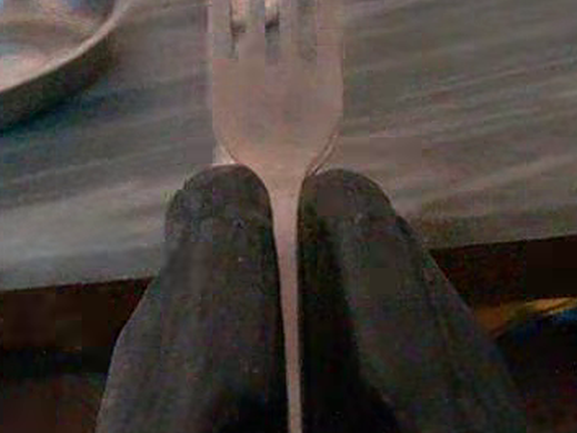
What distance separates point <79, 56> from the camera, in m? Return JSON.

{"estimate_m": 0.256}

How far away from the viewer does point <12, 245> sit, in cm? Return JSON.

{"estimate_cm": 21.8}

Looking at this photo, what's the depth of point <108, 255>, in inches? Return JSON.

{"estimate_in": 8.4}

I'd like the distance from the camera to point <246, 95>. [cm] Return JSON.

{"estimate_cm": 11.8}

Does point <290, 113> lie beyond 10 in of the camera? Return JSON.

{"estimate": false}

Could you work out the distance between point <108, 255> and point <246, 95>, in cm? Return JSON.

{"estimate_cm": 11.4}

